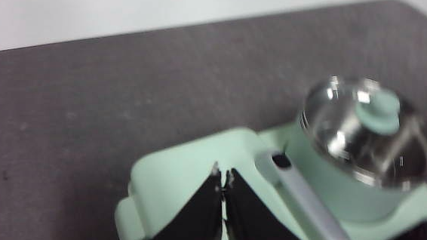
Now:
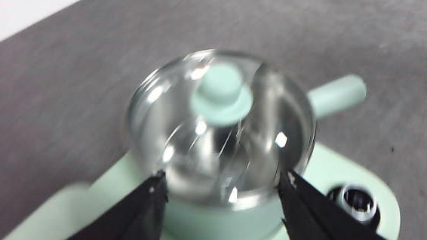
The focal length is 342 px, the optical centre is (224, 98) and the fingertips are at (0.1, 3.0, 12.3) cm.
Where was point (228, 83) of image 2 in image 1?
[390, 106]
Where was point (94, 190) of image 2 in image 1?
[260, 138]
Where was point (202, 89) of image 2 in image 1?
[369, 103]
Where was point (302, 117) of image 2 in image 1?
out of view
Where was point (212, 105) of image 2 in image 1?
[372, 116]
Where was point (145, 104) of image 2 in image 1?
[321, 96]
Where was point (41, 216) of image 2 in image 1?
[227, 138]
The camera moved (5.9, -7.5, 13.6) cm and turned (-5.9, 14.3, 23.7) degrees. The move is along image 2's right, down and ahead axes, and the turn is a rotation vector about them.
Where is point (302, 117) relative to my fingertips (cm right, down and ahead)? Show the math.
Match in image 1: out of view, so can't triangulate
Estimated depth ≈ 31.5 cm
Right of the camera = (x − centre x) × depth ÷ focal length = (302 − 224) × 31.5 ÷ 342 = 7.2 cm
Down from the camera = (y − centre y) × depth ÷ focal length = (117 − 98) × 31.5 ÷ 342 = 1.8 cm
Offset = (right, down, depth) − fingertips = (7.2, 1.8, 31.5) − (0.1, 3.0, 12.3) = (7.1, -1.2, 19.2) cm
Between the fingers? no
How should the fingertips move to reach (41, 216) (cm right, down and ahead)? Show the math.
Match in image 1: (227, 138)
Lens distortion: small
With the camera's turn undone = (227, 138) rotated by (5.9, -14.3, -23.7) degrees = (152, 117)
Parallax in x = 152 − 41 = 111 px
Pixels from centre = 152 − 224 = -72 px
Depth = (focal length × move right − pixels from centre × move ahead) ÷ parallax = (342 × 5.9 − (-72) × 13.6) ÷ 111 = (2017.8 − (-979.2)) ÷ 111 = 2997 ÷ 111 = 27.0 cm
Right of the camera = (x − centre x) × depth ÷ focal length = (41 − 224) × 27.0 ÷ 342 = -14.4 cm
Down from the camera = (y − centre y) × depth ÷ focal length = (216 − 98) × 27.0 ÷ 342 = 9.3 cm
Offset = (right, down, depth) − fingertips = (-14.4, 9.3, 27.0) − (0.1, 3.0, 12.3) = (-14.5, 6.3, 14.7) cm
Between the fingers? no
